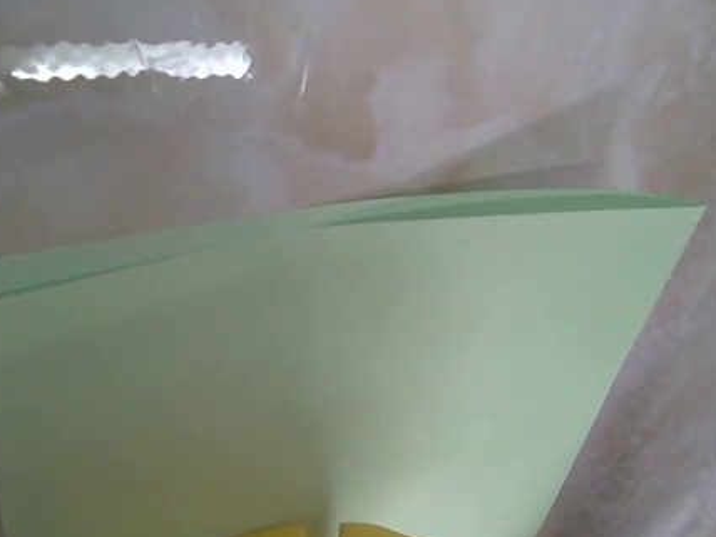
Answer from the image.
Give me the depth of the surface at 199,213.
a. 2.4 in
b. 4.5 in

a

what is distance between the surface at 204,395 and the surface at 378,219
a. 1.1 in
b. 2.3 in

a

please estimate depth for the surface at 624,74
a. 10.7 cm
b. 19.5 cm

a

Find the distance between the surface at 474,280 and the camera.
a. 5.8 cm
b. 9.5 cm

b

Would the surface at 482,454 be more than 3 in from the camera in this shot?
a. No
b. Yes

b

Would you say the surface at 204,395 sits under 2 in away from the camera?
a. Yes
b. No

b

